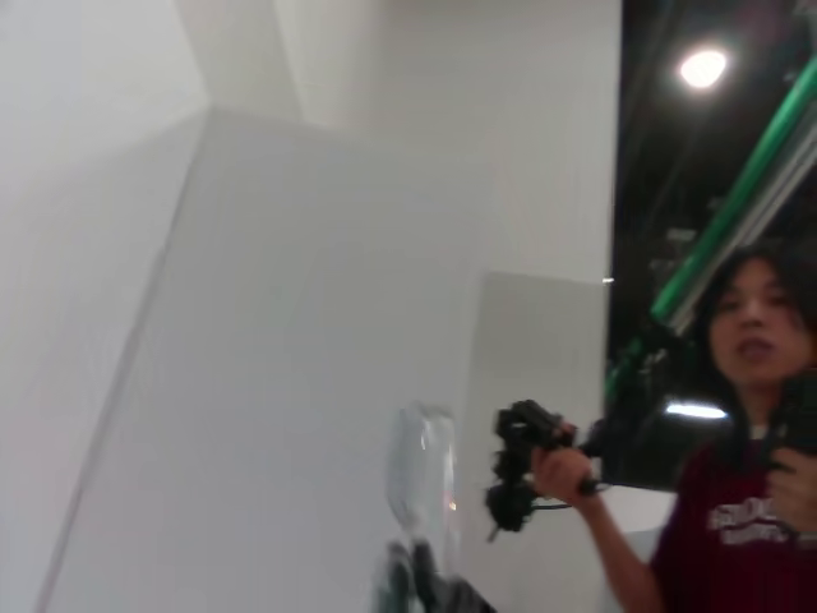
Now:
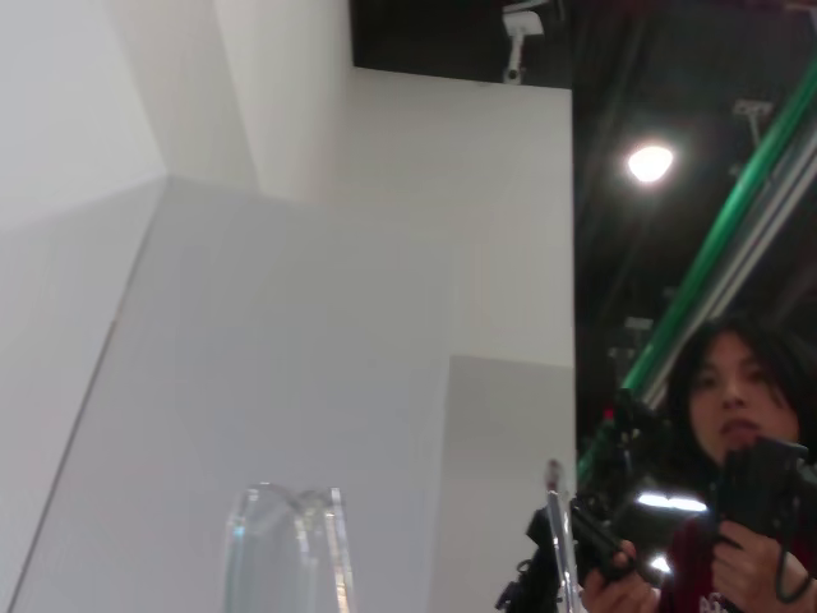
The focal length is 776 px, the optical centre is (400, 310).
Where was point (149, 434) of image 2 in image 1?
[200, 356]
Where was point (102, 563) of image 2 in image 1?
[162, 471]
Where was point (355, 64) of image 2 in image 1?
out of view
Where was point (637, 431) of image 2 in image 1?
[664, 350]
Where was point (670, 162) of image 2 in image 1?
[724, 67]
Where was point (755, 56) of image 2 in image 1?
out of view
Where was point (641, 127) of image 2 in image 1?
[696, 30]
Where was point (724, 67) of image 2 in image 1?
out of view
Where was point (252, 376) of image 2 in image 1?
[293, 302]
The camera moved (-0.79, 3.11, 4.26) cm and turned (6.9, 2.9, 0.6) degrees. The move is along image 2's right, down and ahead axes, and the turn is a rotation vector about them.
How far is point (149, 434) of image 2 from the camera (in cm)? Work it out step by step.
Match in image 1: (200, 356)
Lens distortion: small
Without the rotation = (200, 356) rotated by (-6.9, -2.9, -0.6) degrees = (155, 455)
Shift in y = 455 - 434 = 21 px
Pixels from centre = 455 - 310 = 145 px
Depth = (focal length * move down - pixels from centre * move ahead) / shift = (776 * 3.11 - 145 * 4.26) / 21 = (2413.36 - 617.7) / 21 = 1795.66 / 21 = 85.5 cm
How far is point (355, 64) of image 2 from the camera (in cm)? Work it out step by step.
Match in image 1: out of view, so can't triangulate
Depth ≈ 304.4 cm
